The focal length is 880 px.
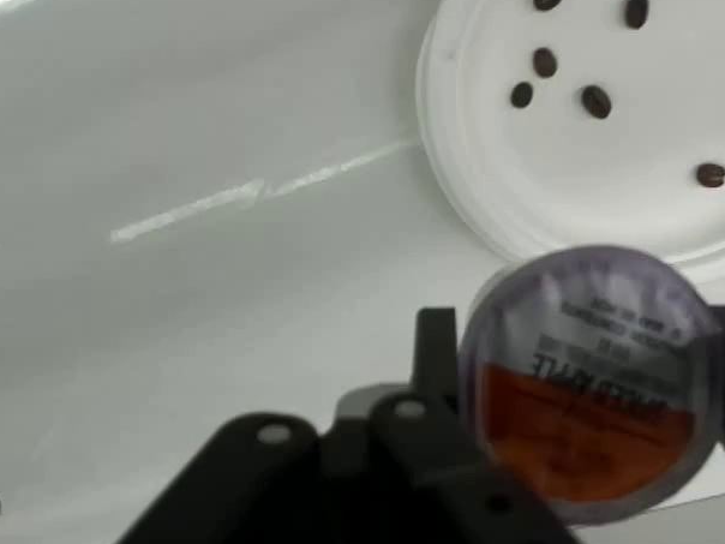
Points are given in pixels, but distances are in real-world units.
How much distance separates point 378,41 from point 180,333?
149 millimetres

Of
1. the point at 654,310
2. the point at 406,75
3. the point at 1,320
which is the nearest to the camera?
the point at 654,310

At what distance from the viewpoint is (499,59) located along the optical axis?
0.288m

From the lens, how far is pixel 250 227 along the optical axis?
339 mm

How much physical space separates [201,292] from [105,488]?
0.406 ft

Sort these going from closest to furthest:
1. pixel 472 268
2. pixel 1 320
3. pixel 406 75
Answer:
pixel 406 75 → pixel 472 268 → pixel 1 320

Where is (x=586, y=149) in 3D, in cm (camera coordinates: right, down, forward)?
(7.8, -4.3, 30.0)

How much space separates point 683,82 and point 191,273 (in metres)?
0.197

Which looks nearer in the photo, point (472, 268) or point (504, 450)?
point (504, 450)

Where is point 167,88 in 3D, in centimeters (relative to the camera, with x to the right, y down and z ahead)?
(-6.8, -6.5, 31.6)

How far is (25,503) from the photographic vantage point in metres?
0.433

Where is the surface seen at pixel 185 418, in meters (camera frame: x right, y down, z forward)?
(-0.076, 0.064, 0.391)

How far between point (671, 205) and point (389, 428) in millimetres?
217

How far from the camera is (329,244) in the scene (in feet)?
1.108

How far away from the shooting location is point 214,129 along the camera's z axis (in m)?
0.321

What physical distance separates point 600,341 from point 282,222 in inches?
7.61

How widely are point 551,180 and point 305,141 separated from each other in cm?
8.9

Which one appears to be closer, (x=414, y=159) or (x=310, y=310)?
(x=414, y=159)

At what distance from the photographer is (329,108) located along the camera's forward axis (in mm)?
310

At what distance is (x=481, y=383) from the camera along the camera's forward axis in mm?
165

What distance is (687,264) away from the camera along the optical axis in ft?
1.008

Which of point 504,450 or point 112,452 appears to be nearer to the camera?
point 504,450

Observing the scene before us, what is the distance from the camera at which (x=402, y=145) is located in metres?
0.313
